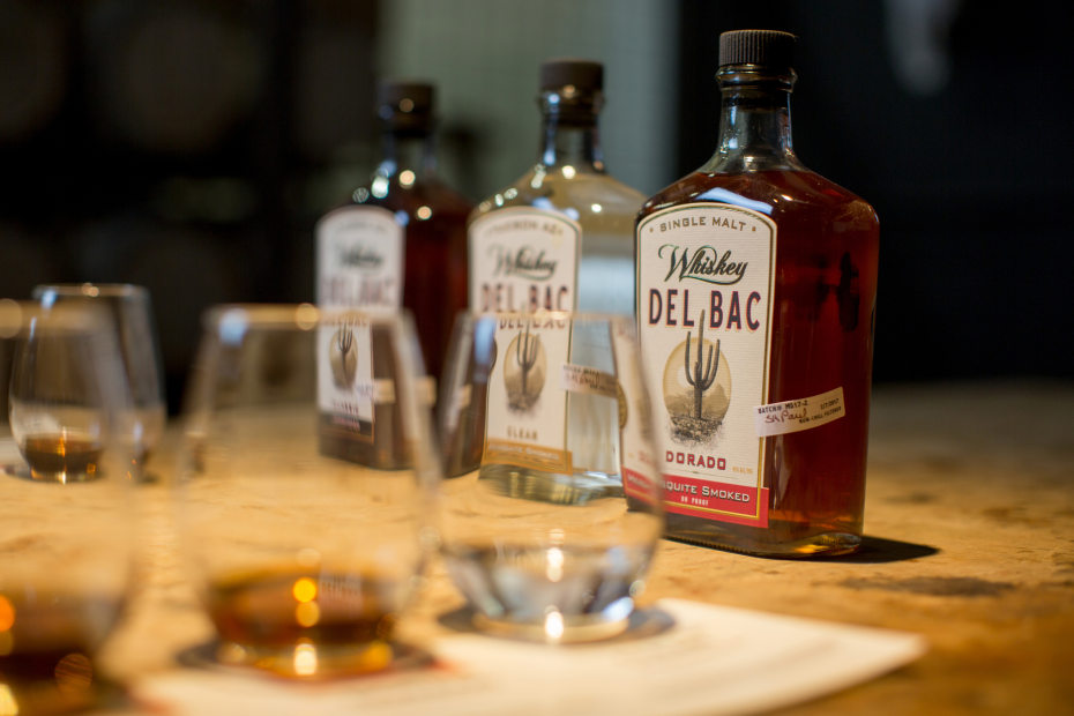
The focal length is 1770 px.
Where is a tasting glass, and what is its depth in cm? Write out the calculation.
Position in the image: (305, 487)
Endpoints: (301, 307), (308, 675)
Span in the image = √((308 - 301)² + (675 - 307)²) = 368 px
Actual span ≈ 12.0 cm
Distance from the camera = focal length × actual span / span in the image = 1770 × 12.0 / 368 = 57.7 cm
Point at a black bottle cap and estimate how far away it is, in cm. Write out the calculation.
Position in the image: (758, 49)
Endpoints: (720, 46), (793, 50)
Span in the image = √((793 - 720)² + (50 - 46)²) = 73 px
Actual span ≈ 3.2 cm
Distance from the camera = focal length × actual span / span in the image = 1770 × 3.2 / 73 = 77.6 cm
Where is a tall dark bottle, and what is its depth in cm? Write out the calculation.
Position in the image: (760, 326)
Endpoints: (746, 30), (769, 552)
Span in the image = √((769 - 746)² + (552 - 30)²) = 523 px
Actual span ≈ 22.8 cm
Distance from the camera = focal length × actual span / span in the image = 1770 × 22.8 / 523 = 77.2 cm
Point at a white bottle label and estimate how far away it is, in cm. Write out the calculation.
Position in the image: (708, 353)
Endpoints: (701, 203), (720, 520)
Span in the image = √((720 - 701)² + (520 - 203)²) = 318 px
Actual span ≈ 14.0 cm
Distance from the camera = focal length × actual span / span in the image = 1770 × 14.0 / 318 = 77.9 cm
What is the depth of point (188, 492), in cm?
57.8
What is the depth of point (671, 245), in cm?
79.6
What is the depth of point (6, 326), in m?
0.576
